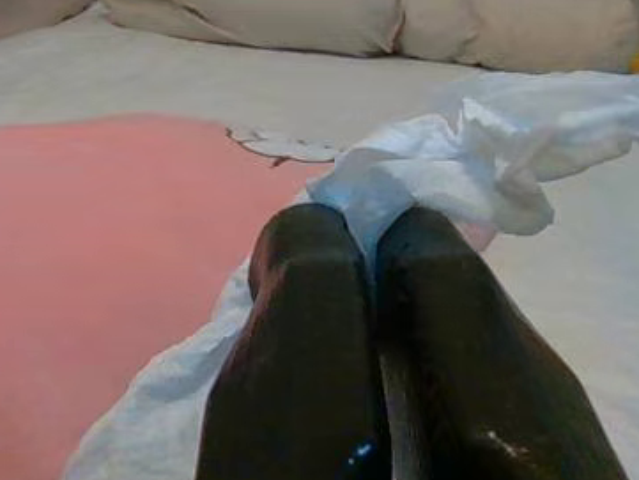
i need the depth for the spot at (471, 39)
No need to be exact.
Approximately 103 cm.

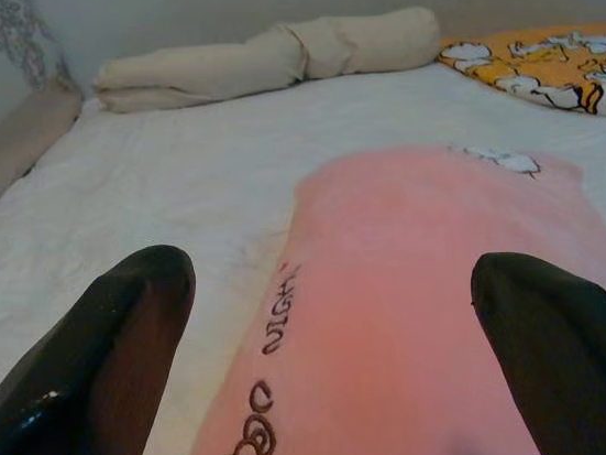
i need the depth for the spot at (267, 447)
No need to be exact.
Approximately 18 cm.

